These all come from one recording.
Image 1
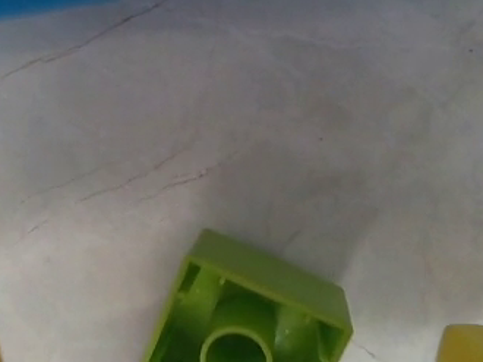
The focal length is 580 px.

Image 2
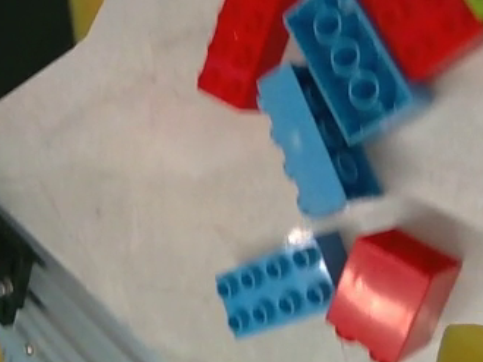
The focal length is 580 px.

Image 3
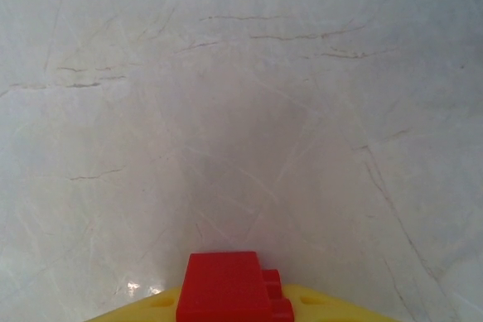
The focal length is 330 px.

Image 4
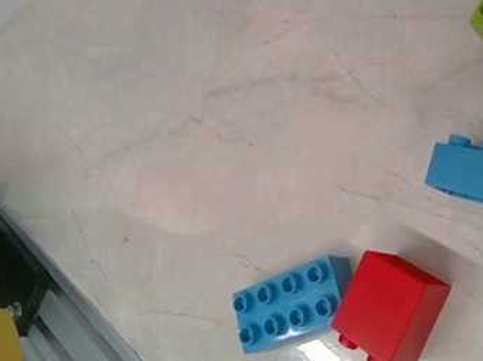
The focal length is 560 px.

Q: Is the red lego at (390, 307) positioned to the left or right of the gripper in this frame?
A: Right
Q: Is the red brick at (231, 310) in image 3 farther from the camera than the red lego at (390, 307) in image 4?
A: No
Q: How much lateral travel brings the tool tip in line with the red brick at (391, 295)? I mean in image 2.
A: 6.5 cm to the right
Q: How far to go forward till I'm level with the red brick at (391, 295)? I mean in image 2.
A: Roughly 9.5 cm
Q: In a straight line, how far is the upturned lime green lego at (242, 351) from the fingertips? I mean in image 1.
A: Roughly 1.9 cm
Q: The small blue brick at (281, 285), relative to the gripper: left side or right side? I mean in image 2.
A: Right
